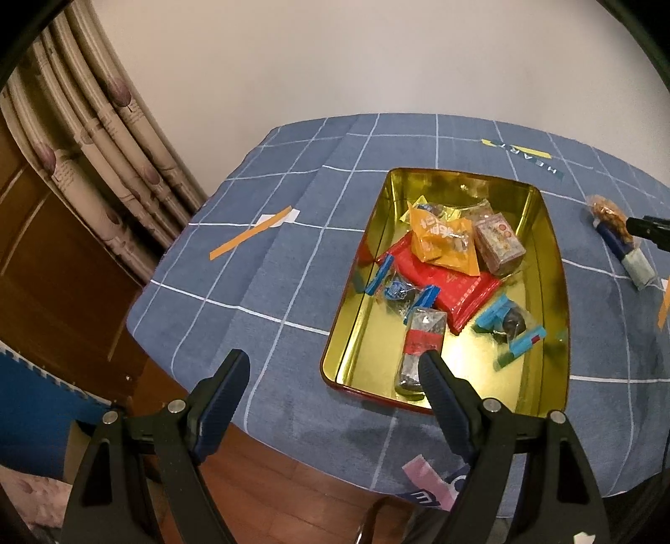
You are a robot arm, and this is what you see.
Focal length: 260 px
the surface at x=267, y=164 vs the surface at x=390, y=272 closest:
the surface at x=390, y=272
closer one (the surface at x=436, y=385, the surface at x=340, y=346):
the surface at x=436, y=385
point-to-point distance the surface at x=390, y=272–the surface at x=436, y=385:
14.8 cm
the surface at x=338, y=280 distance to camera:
25.9 cm
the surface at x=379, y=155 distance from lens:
37.0 cm
